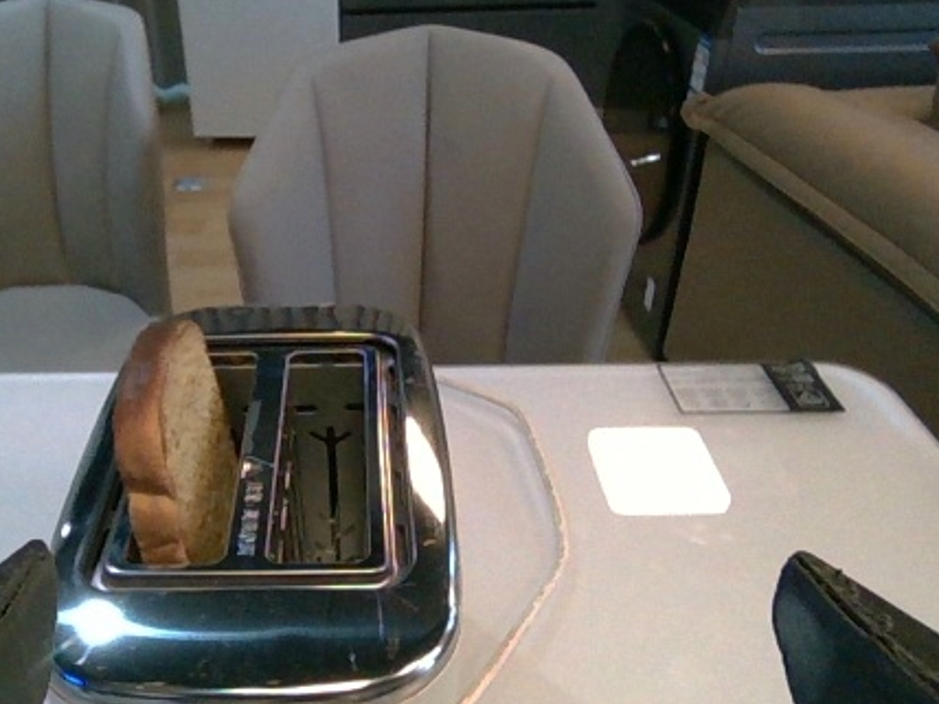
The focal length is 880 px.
Operator: Question for the scene: gripper goes 100 millimetres ahead in its facing direction — is the bread at (178, 446) still beyond it? Return a boolean.
Robot: True
Operator: Relative to the gripper, is the bread at (178, 446) on the left? Return a boolean.
Robot: True
